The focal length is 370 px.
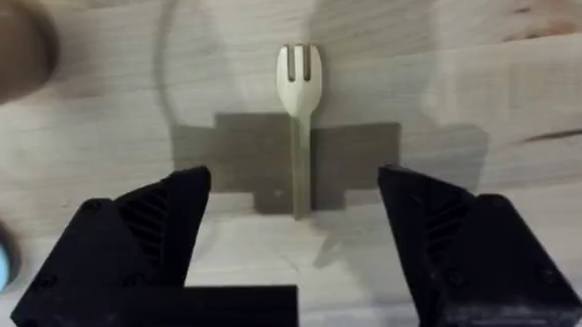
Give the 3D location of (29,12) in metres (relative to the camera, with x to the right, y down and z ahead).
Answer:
(-0.139, -0.080, 0.194)

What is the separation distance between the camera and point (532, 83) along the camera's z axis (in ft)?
0.675

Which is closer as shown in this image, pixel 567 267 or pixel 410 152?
pixel 410 152

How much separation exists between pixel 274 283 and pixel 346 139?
0.120 m

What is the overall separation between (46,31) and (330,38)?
0.508ft

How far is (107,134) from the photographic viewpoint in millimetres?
224

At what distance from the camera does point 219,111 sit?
0.216 metres

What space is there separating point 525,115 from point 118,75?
0.771ft

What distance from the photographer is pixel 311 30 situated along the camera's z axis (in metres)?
0.197

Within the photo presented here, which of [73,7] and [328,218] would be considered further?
[328,218]

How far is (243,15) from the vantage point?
0.639ft

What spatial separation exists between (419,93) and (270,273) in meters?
0.157

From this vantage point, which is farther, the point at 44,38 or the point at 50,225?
the point at 50,225

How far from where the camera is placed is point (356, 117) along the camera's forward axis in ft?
0.709

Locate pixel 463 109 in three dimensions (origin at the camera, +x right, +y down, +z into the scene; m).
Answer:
(0.099, -0.031, 0.213)

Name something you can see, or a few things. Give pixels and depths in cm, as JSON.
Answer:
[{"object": "fork", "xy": [299, 105], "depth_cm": 20.9}, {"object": "table", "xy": [490, 85], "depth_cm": 20.7}]

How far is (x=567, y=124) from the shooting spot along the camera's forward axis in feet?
0.704

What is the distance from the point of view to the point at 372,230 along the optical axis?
24.8 cm
